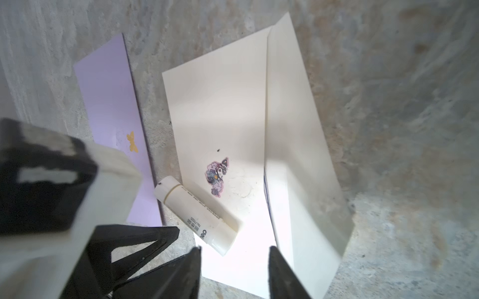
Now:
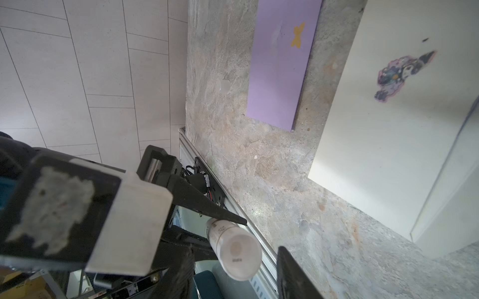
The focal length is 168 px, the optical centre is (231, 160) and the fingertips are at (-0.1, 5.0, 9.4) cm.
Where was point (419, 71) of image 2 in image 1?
[226, 172]
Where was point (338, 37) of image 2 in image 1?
[164, 142]
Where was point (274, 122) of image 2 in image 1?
[147, 222]
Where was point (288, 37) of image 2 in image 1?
[125, 143]
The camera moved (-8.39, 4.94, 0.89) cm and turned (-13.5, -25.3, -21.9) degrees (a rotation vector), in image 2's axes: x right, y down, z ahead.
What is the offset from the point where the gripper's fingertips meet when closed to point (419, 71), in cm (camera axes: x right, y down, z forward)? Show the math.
Match in image 1: (226, 172)
Lens distortion: small
Without the rotation = (226, 172) rotated by (13.5, 25.3, 21.9) degrees = (307, 144)
Shift in x = 307 − 419 = -112 px
Pixels from centre = 307 − 231 = 76 px
Depth = (focal length × move right − pixels from centre × move ahead) ÷ shift = (168 × (-8.39) − 76 × 0.89) ÷ (-112) = (-1409.52 − 67.64) ÷ (-112) = -1477.16 ÷ (-112) = 13.2 cm
Right of the camera ≈ 14.8 cm
Down from the camera ≈ -6.6 cm
Offset = (right, down, depth) − fingertips = (14.8, -6.6, 13.2) − (-0.1, 5.0, 9.4) = (14.9, -11.6, 3.8) cm
Would closing now pinch that exact spot? no
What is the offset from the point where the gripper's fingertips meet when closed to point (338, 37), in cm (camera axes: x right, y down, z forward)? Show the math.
Match in image 1: (164, 142)
Lens distortion: small
Without the rotation = (164, 142) rotated by (13.5, 25.3, 21.9) degrees = (257, 93)
Shift in x = 257 − 338 = -81 px
Pixels from centre = 257 − 231 = 26 px
Depth = (focal length × move right − pixels from centre × move ahead) ÷ shift = (168 × (-8.39) − 26 × 0.89) ÷ (-81) = (-1409.52 − 23.14) ÷ (-81) = -1432.66 ÷ (-81) = 17.7 cm
Right of the camera ≈ 11.4 cm
Down from the camera ≈ -12.2 cm
Offset = (right, down, depth) − fingertips = (11.4, -12.2, 17.7) − (-0.1, 5.0, 9.4) = (11.5, -17.2, 8.3) cm
Would closing now pinch that exact spot? no
